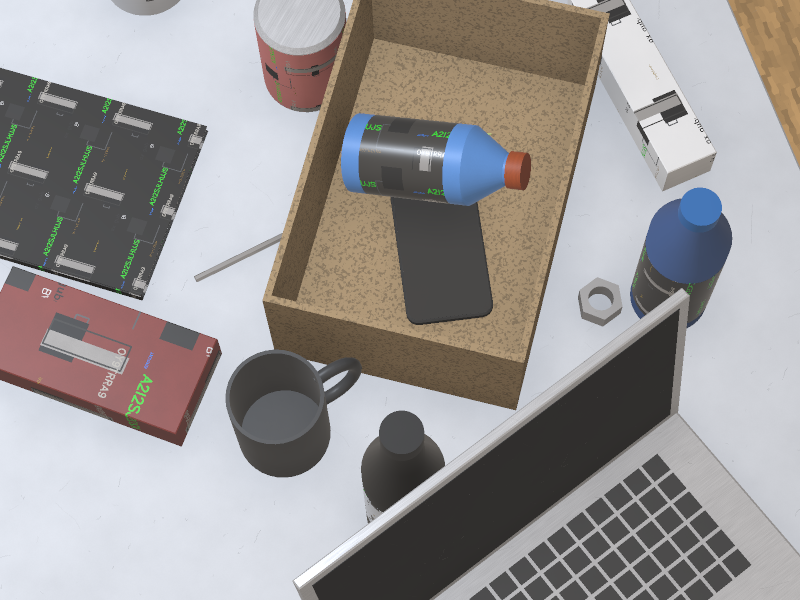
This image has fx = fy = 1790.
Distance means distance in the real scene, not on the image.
What's the distance between the point at 285,249 and the point at 2,75?
Answer: 0.34 m
What's the distance between the bottle at 427,160 and the mug at 284,409?
Answer: 0.23 m
What's the distance between the point at 465,265 and the point at 432,573?
Answer: 0.27 m
